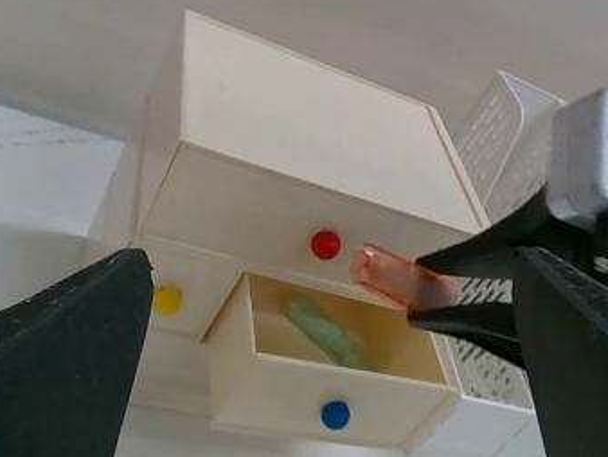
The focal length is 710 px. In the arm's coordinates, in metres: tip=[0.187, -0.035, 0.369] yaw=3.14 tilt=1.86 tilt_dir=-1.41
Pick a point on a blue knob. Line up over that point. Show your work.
Blue knob: at (335, 416)
Spot straight below the gripper: below the picture
Offset right in the picture ~ 0.124 m
Offset up in the picture ~ 0.189 m
Picture right, in the arm's axes = (cos(yaw), sin(yaw)) = (cos(3.14), sin(3.14)) = (-1.000, 0.002)
Picture up, in the arm's axes = (-sin(yaw), cos(yaw)) = (-0.002, -1.000)
Move = offset right * picture right + offset up * picture up = 0.124 * (-1.000, 0.002) + 0.189 * (-0.002, -1.000) = (-0.124, -0.189) m
New position = tip + move = (0.187, -0.035) + (-0.124, -0.189) = (0.063, -0.224) m
Distance to move = sqrt((-0.124)**2 + (-0.189)**2) = 0.226 m
Already lined up (within 0.02 m)? 0.226 >= 0.02, so no
